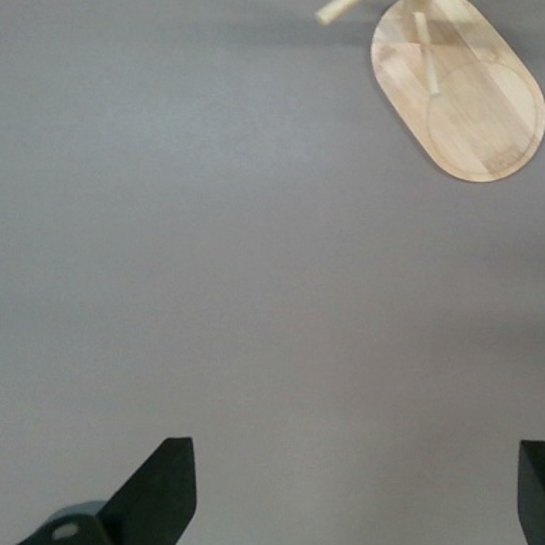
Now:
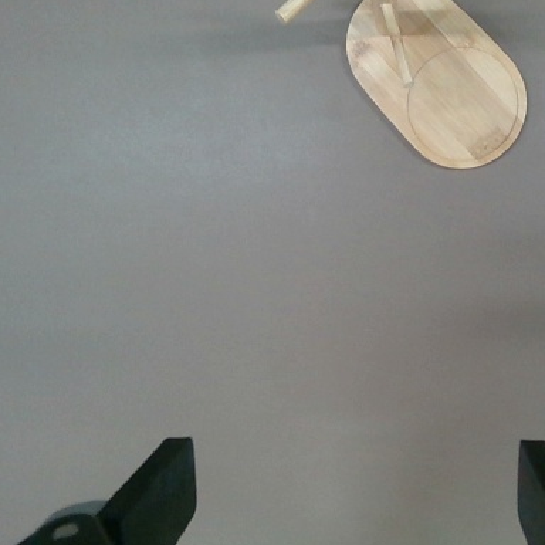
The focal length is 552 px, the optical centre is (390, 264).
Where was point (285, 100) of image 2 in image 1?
[306, 97]
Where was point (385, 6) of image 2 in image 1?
[418, 14]
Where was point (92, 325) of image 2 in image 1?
[90, 305]
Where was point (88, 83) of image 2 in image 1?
[108, 61]
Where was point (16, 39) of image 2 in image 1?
[38, 10]
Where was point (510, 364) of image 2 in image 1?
[505, 379]
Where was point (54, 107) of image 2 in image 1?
[71, 82]
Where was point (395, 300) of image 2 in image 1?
[397, 306]
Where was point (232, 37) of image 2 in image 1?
[257, 29]
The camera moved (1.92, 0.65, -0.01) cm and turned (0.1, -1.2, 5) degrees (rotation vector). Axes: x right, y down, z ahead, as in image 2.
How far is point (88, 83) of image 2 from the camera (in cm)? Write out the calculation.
In image 1: (108, 61)
Lens distortion: small
Without the rotation = (108, 61) rotated by (-0.1, 1.2, -5) degrees = (106, 89)
Shift in x = 106 − 88 = 18 px
Pixels from centre = 106 − 390 = -284 px
Depth = (focal length × move right − pixels from centre × move ahead) ÷ shift = (552 × 1.92 − (-284) × (-0.01)) ÷ 18 = (1059.84 − 2.84) ÷ 18 = 1057 ÷ 18 = 58.7 cm
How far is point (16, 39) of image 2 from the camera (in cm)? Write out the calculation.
In image 1: (38, 10)
Lens distortion: small
Without the rotation = (38, 10) rotated by (-0.1, 1.2, -5) degrees = (34, 45)
Shift in x = 34 − 16 = 18 px
Pixels from centre = 34 − 390 = -356 px
Depth = (focal length × move right − pixels from centre × move ahead) ÷ shift = (552 × 1.92 − (-356) × (-0.01)) ÷ 18 = (1059.84 − 3.56) ÷ 18 = 1056.28 ÷ 18 = 58.7 cm
